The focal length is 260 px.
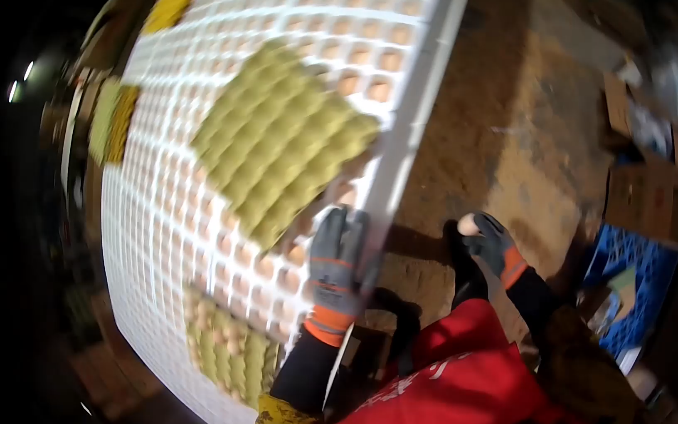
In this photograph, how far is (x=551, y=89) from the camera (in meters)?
0.932

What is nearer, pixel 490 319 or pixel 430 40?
pixel 430 40

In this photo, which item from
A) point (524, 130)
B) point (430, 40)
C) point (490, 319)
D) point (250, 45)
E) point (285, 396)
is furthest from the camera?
point (524, 130)

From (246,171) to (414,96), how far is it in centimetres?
32.4

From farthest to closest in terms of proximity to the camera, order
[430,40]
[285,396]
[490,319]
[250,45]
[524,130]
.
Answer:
1. [524,130]
2. [490,319]
3. [250,45]
4. [430,40]
5. [285,396]

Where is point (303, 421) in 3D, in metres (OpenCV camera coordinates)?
(-0.063, 0.286, 0.266)

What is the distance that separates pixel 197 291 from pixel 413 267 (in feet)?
3.312

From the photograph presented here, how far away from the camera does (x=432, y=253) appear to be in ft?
3.943

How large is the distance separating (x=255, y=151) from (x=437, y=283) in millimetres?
1131

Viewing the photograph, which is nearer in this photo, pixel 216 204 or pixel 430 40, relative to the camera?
pixel 430 40

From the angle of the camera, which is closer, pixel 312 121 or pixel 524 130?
pixel 312 121

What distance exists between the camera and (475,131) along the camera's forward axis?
1096mm

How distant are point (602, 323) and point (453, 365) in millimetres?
1312

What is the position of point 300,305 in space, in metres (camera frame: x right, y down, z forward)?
(-0.076, 0.173, 0.455)

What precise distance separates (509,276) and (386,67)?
16.38 inches

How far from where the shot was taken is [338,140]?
14.47 inches

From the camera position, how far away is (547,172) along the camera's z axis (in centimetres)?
98.0

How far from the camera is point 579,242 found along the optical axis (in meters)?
0.950

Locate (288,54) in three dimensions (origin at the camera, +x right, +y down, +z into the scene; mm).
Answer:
(-103, -286, 402)

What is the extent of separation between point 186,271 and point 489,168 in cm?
130.3

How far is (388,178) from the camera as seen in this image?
0.443 meters

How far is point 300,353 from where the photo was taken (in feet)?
1.058

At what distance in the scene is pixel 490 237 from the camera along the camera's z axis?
391 millimetres
